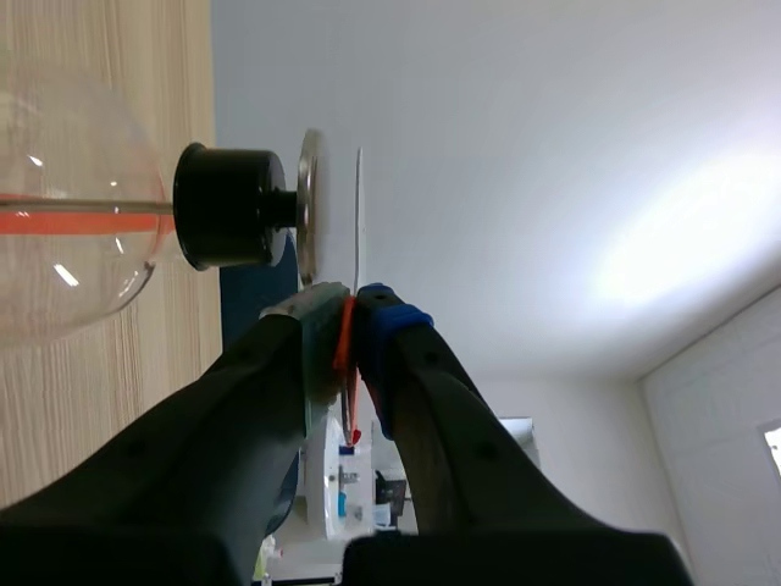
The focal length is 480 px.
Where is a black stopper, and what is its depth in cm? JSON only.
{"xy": [232, 204], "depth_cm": 13.4}
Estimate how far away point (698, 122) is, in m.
1.208
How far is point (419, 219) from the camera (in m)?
1.551
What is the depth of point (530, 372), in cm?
274.4
